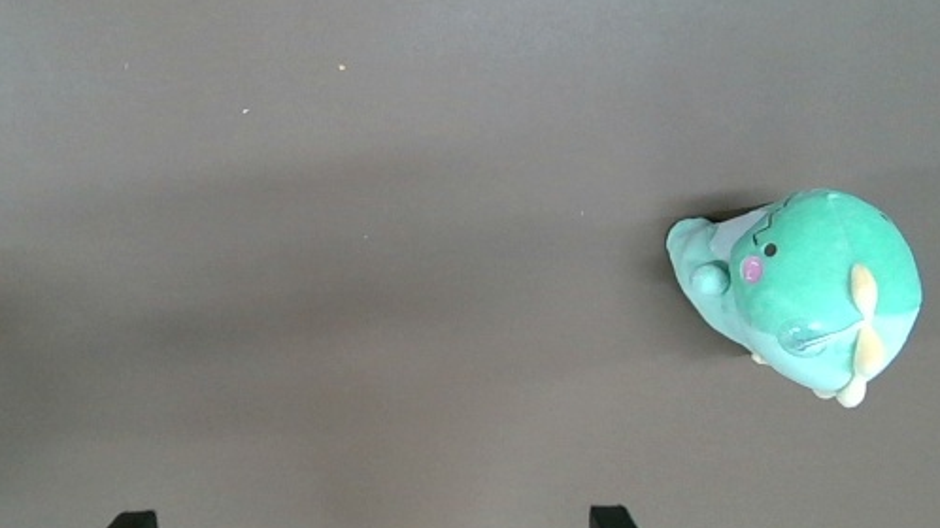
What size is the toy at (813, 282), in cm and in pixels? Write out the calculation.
True size ≈ 13.3 cm
Endpoints: (730, 219), (900, 348)
Size in pixels = √((900 - 730)² + (348 - 219)²) = 213 px
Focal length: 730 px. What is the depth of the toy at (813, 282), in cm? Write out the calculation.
Distance = focal length · true size / size in pixels = 730 · 13.3 / 213 = 45.6 cm
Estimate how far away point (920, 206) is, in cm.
56.5
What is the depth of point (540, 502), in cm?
65.0
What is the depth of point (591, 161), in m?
0.568
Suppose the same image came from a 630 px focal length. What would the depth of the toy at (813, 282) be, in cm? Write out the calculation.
Distance = focal length · true size / size in pixels = 630 · 13.3 / 213 = 39.3 cm
